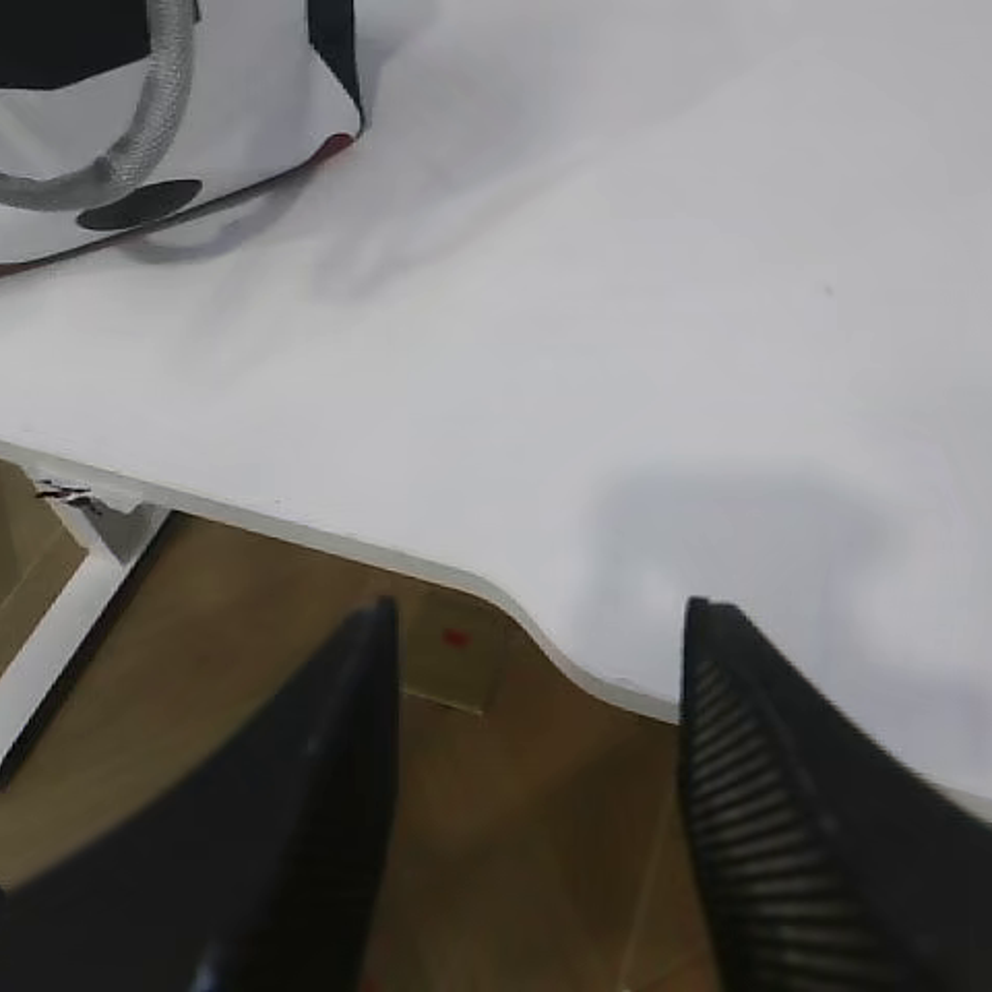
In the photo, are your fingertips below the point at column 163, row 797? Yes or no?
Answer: No.
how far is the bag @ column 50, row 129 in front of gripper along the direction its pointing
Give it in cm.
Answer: In the gripper's forward direction, the gap from the tips to the bag @ column 50, row 129 measures 30.8 centimeters.
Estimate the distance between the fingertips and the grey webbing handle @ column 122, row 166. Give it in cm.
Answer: The gap from the gripper tips to the grey webbing handle @ column 122, row 166 is around 31.9 centimeters.
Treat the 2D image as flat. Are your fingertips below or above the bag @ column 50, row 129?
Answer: In the 2D image, the fingertips are below the bag @ column 50, row 129.
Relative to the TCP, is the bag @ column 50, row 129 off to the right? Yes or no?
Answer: no
